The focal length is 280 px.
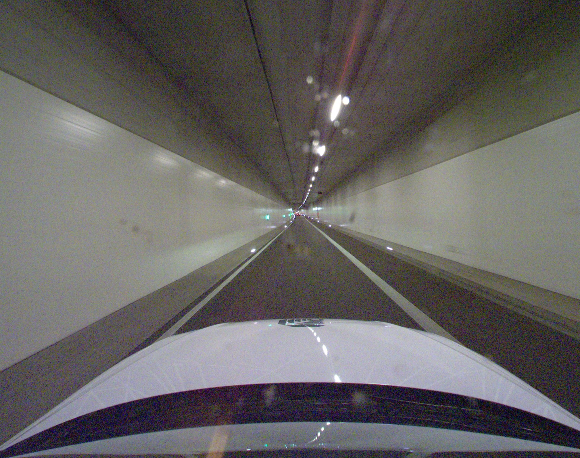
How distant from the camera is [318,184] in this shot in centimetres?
3142

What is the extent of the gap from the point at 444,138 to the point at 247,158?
10559mm

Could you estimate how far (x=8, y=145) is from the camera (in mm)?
2957

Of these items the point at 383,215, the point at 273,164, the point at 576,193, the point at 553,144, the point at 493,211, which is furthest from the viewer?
the point at 273,164

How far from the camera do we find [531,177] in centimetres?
525

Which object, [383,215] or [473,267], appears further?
[383,215]

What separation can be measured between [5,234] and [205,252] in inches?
230

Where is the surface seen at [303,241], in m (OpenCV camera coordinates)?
(0.83, 0.69, 16.53)

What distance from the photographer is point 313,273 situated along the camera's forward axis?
24.0ft

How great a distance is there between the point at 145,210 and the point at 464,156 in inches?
313

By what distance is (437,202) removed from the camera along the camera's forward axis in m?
9.07

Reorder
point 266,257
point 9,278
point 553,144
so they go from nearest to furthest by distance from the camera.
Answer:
point 9,278 → point 553,144 → point 266,257

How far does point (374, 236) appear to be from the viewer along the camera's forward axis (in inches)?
677

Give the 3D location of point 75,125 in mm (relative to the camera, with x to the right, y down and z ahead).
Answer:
(-2925, -1393, 3801)

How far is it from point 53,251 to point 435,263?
861 centimetres

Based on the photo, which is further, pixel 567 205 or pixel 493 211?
pixel 493 211

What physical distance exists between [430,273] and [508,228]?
198 centimetres

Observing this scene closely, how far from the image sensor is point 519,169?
550 centimetres

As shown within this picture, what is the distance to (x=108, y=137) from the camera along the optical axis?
4.42 meters

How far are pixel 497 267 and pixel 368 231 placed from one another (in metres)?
12.4

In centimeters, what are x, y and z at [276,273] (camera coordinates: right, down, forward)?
(-36, 115, 750)

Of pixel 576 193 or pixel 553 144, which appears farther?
pixel 553 144

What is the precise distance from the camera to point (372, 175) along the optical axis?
17.1 m
